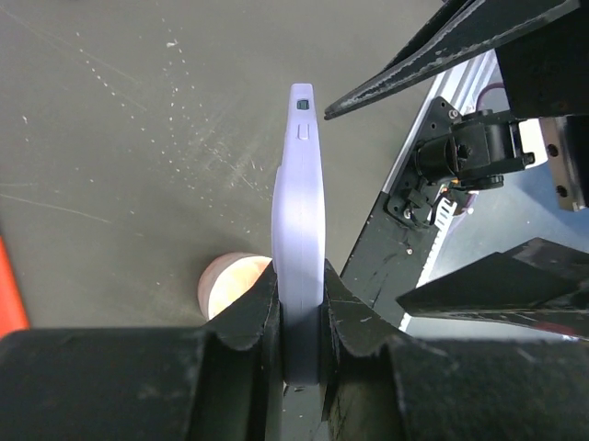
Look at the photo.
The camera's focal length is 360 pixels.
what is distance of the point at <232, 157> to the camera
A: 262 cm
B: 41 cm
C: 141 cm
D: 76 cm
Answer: B
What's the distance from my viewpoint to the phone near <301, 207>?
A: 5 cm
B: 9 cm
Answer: B
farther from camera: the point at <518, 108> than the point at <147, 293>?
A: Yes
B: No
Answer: B
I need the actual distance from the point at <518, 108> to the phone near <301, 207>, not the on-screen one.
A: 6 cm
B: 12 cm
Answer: B
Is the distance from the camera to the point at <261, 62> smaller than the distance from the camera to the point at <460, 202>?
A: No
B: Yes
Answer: B
